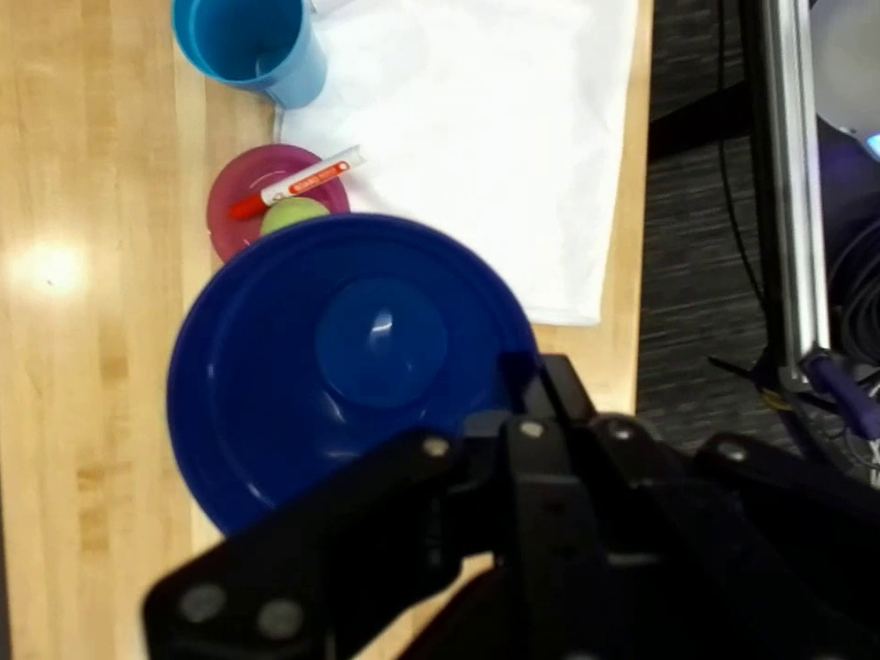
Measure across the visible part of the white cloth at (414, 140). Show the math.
Physical size ≈ 30.4 cm
Edges: (276, 124), (619, 165)
Apparent size = √((619 − 276)² + (165 − 124)²) = 345 px
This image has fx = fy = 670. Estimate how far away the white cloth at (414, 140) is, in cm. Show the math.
Distance = focal length × physical size / apparent size = 670 × 30.4 / 345 = 59.0 cm
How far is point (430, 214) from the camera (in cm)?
60.0
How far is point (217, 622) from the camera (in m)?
0.080
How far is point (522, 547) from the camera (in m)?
0.087
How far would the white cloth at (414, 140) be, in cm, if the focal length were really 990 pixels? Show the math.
Distance = focal length × physical size / apparent size = 990 × 30.4 / 345 = 87.2 cm
